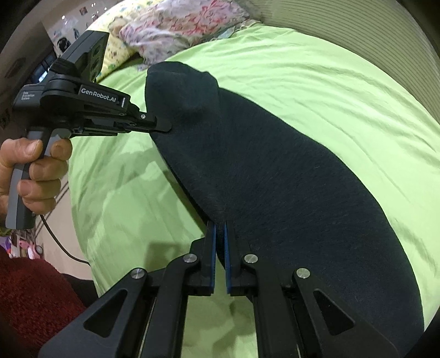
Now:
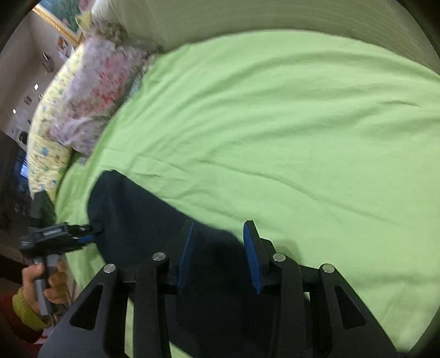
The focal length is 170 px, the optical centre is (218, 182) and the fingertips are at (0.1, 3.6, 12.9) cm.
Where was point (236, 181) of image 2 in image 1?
[326, 124]
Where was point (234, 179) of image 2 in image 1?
[324, 123]
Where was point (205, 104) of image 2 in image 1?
[304, 73]
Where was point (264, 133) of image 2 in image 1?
[347, 110]
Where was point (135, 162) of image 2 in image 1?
[223, 81]
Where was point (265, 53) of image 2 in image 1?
[356, 68]
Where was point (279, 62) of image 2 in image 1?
[362, 78]
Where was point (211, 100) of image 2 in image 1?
[310, 73]
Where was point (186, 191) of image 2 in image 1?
[283, 114]
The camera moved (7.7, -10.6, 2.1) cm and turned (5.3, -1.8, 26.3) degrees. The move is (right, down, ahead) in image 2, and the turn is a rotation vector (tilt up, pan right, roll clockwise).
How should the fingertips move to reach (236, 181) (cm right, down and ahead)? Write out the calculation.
Same point in image 1: (326, 124)
Lens distortion: too large to triangulate
Depth ≈ 14.8 cm
Right of the camera = (x − centre x) × depth ÷ focal length = (236 − 218) × 14.8 ÷ 170 = 1.6 cm
Down from the camera = (y − centre y) × depth ÷ focal length = (181 − 182) × 14.8 ÷ 170 = -0.1 cm
From the fingertips = (right, down, depth) − fingertips = (1.6, -0.1, 14.8) − (0.1, 3.6, 12.9) = (1.5, -3.7, 1.9) cm
Between the fingers? no
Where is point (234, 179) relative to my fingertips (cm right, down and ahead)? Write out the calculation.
Same point in image 1: (324, 123)
Lens distortion: too large to triangulate
Depth ≈ 15.0 cm
Right of the camera = (x − centre x) × depth ÷ focal length = (234 − 218) × 15.0 ÷ 170 = 1.4 cm
Down from the camera = (y − centre y) × depth ÷ focal length = (179 − 182) × 15.0 ÷ 170 = -0.3 cm
From the fingertips = (right, down, depth) − fingertips = (1.4, -0.3, 15.0) − (0.1, 3.6, 12.9) = (1.3, -3.9, 2.1) cm
Between the fingers? no
